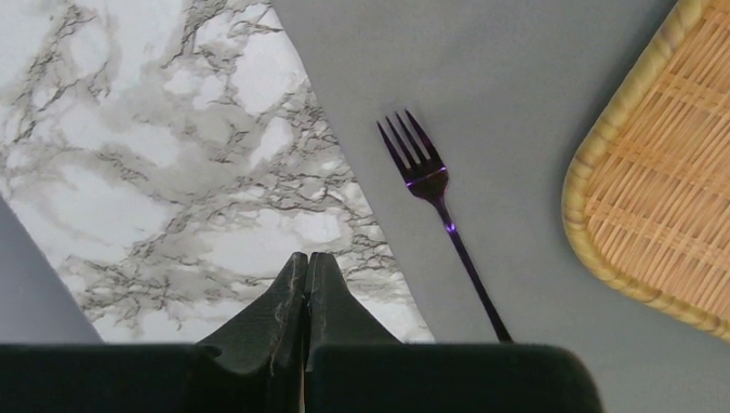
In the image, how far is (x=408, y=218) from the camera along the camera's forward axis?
0.288 m

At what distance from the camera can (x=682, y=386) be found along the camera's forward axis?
29.2cm

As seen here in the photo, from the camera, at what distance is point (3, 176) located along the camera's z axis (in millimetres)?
351

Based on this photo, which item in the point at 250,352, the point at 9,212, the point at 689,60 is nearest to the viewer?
the point at 250,352

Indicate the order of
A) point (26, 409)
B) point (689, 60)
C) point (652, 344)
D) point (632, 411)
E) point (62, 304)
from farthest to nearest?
point (62, 304) → point (632, 411) → point (652, 344) → point (689, 60) → point (26, 409)

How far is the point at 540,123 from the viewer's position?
0.245m

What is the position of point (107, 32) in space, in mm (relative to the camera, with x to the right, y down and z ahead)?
(-163, -110, 283)

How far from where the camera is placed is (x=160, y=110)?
0.979ft

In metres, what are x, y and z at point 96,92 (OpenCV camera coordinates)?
(-0.181, -0.077, 0.303)

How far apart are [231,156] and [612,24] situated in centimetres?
22.3

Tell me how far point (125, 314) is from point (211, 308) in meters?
0.087

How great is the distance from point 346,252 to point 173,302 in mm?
159

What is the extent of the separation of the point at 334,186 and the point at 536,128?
0.399ft

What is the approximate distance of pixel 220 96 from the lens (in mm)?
286

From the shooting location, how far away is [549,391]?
0.033 m

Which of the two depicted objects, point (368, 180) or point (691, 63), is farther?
point (368, 180)

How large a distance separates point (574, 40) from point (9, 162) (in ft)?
1.302

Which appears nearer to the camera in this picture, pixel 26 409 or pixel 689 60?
pixel 26 409

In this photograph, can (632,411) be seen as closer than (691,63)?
No

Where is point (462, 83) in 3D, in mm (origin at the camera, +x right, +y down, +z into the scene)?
(50, -64, 246)

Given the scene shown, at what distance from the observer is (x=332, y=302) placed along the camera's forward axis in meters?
0.100

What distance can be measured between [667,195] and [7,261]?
48.7cm

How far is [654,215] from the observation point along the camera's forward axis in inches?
9.56
